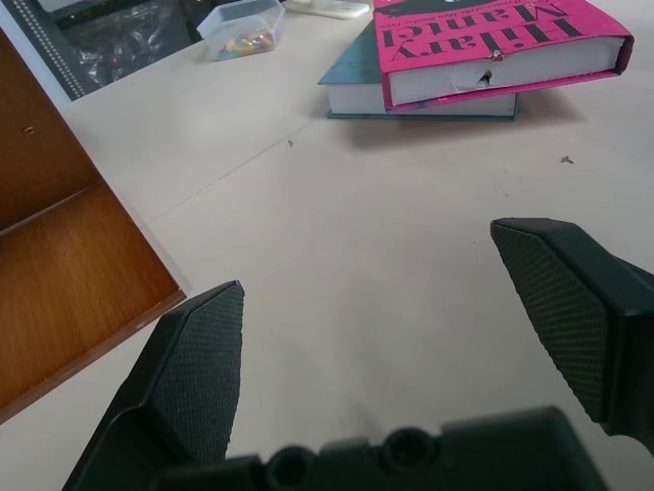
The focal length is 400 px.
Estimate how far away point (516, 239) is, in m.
0.091
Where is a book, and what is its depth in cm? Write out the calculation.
Pixel: (448, 51)
Opposite edges: (379, 55), (629, 55)
Apparent size = 629 - 379 = 250 px
Real size ≈ 15.9 cm
Distance = focal length × real size / apparent size = 400 × 15.9 / 250 = 25.4 cm
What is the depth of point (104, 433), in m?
0.058
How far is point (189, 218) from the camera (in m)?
0.287
